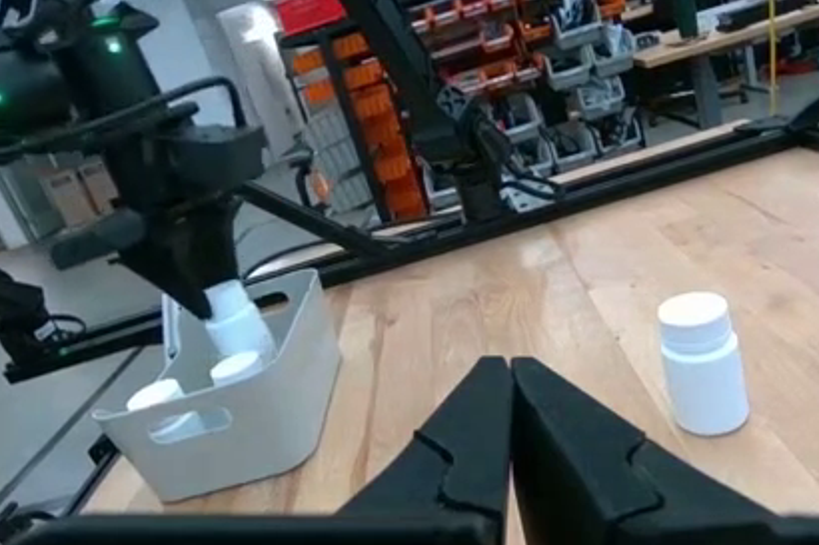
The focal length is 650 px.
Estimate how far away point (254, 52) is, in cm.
498.8
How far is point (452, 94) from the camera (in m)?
0.713
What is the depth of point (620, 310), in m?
0.520
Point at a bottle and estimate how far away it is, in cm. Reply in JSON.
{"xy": [698, 334], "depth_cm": 33.7}
